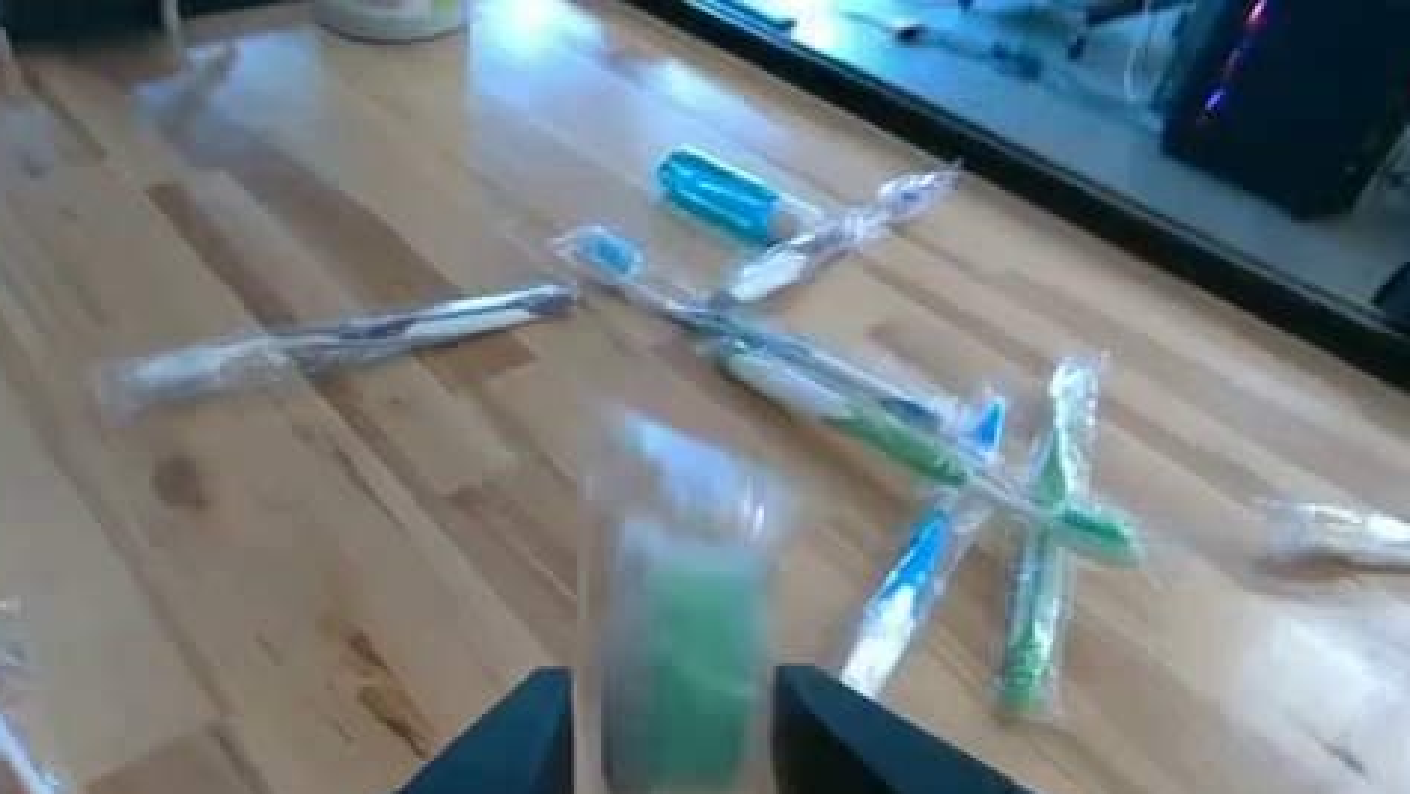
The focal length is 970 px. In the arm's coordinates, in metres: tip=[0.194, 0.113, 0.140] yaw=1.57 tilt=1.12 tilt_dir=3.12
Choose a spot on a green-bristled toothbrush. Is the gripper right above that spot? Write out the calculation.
Green-bristled toothbrush: at (1084, 524)
Going straight down, the gripper lands: below the image
Gap right in the image ≈ 0.159 m
Gap up in the image ≈ 0.165 m
Image right, in the arm's axes = (cos(yaw), sin(yaw)) = (cos(1.57), sin(1.57)) = (0.001, 1.000)
Image up, in the arm's axes = (-sin(yaw), cos(yaw)) = (-1.000, 0.001)
Move = gap right · image right + gap up · image up = 0.159 · (0.001, 1.000) + 0.165 · (-1.000, 0.001) = (-0.165, 0.159) m
Goal = tip + move = (0.194, 0.113) + (-0.165, 0.159) = (0.029, 0.272) m
Distance to move = √((-0.165)² + 0.159²) = 0.229 m
Lined up (within 0.02 m)? 0.229 ≥ 0.02, so no
